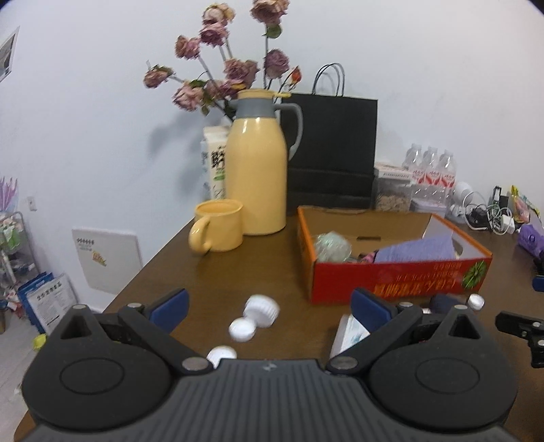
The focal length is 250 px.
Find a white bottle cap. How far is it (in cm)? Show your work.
Position in the image: (261, 309)
Endpoints: (247, 300), (275, 319)
Apparent size = sqrt((275 - 247)**2 + (319 - 300)**2) = 34 px
Actual size ~ 3.9 cm
Distance = focal length * actual size / apparent size = 250 * 3.9 / 34 = 28.7 cm
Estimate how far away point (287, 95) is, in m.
0.490
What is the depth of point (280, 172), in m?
0.533
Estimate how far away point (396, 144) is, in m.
0.687
